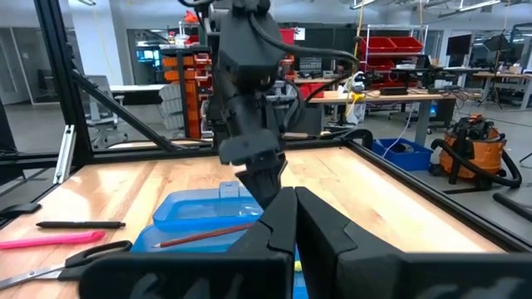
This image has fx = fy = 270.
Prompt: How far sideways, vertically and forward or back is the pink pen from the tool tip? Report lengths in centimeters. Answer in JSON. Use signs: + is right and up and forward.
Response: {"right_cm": -28.3, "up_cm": -20.2, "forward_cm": 22.6}

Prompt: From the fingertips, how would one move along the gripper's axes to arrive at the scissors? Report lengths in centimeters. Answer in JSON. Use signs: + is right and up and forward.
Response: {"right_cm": -25.8, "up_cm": -20.0, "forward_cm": 16.1}

